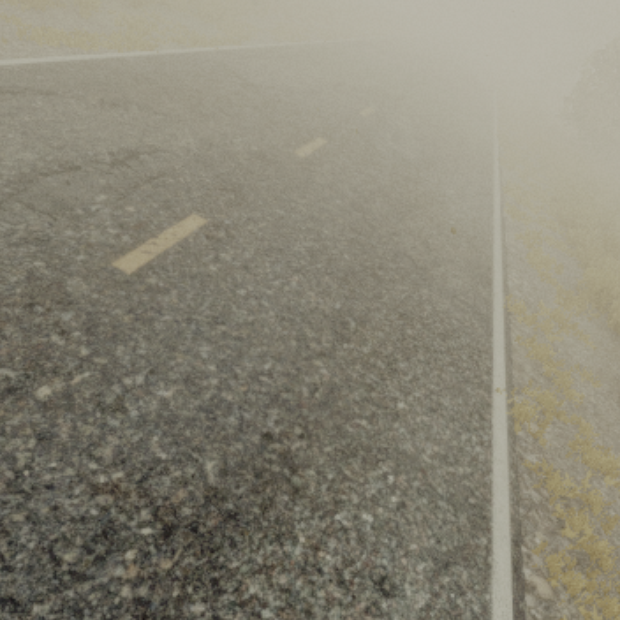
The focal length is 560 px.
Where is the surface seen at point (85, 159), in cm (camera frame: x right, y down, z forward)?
(-232, -156, 624)

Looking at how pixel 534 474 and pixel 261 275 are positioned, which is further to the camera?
pixel 261 275

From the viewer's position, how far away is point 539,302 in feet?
28.3

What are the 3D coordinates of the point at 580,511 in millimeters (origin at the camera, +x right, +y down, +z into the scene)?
(2441, 1814, 4781)

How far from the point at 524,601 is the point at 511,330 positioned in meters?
4.25

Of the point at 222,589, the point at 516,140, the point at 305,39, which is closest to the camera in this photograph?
the point at 222,589

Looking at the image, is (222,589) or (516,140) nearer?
(222,589)

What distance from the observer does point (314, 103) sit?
1248 cm

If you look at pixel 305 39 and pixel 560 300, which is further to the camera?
pixel 305 39

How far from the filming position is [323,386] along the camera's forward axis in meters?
4.59

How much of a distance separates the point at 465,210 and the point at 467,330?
15.5ft

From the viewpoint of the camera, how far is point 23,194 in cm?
523

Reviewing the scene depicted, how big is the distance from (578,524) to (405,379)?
6.32 ft

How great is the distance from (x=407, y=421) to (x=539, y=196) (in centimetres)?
1242

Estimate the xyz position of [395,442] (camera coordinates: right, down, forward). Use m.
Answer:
(0.69, 1.06, 4.38)

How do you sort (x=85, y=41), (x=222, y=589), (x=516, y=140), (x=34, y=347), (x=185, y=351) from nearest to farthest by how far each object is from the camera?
1. (x=222, y=589)
2. (x=34, y=347)
3. (x=185, y=351)
4. (x=85, y=41)
5. (x=516, y=140)

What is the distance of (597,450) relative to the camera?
19.2ft

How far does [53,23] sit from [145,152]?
551cm

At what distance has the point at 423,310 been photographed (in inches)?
255

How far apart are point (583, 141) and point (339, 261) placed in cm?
2669

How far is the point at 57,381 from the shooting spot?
3.61 meters

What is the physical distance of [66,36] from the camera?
390 inches

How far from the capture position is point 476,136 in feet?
59.3
